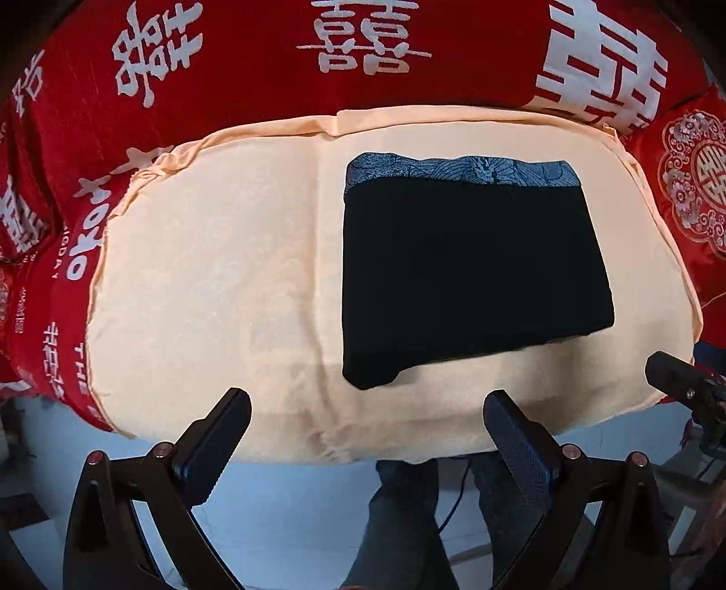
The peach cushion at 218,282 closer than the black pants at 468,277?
No
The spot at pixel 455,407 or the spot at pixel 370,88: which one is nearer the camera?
spot at pixel 455,407
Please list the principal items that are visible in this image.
A folded dark cloth item, a peach fabric-covered surface, red fabrics with white characters, black gripper jaws and a person's legs are visible.
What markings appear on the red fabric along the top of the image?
White Chinese characters
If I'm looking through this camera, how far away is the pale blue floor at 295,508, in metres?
0.723
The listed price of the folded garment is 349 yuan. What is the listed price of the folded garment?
349 yuan
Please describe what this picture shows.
The picture shows a folded black fabric item with a patterned blue edge lying on a peach cloth surface, surrounded by red decorative fabrics, with black robotic grippers in the foreground and a person's legs below.
